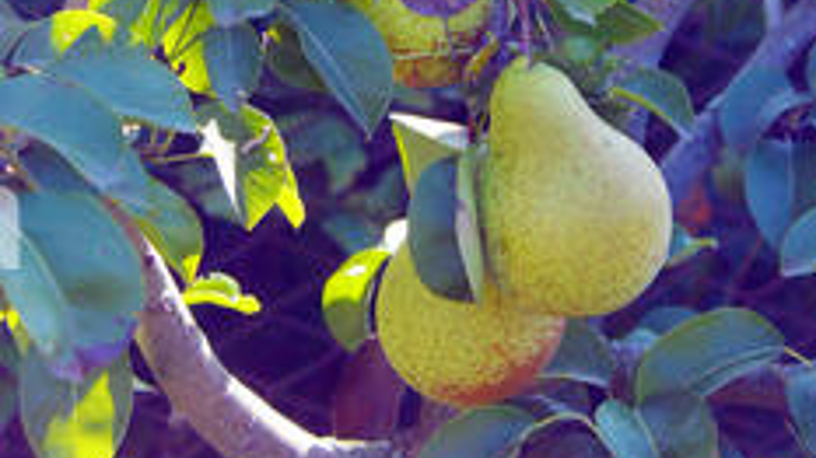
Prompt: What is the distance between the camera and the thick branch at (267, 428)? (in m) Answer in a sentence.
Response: It's roughly 1.34 m from the lens.

